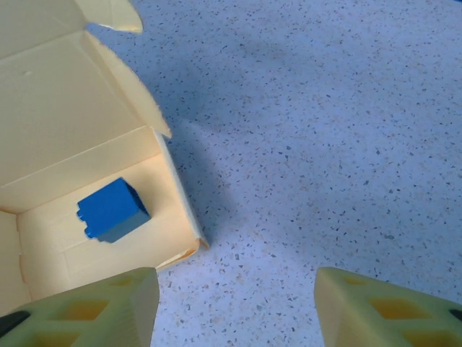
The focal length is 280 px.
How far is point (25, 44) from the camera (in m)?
0.13
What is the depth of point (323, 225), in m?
0.23
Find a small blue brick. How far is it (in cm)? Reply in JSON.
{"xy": [112, 211], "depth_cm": 21.3}
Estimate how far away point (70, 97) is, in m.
0.16
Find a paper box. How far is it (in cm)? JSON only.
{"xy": [82, 126], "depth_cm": 18.8}
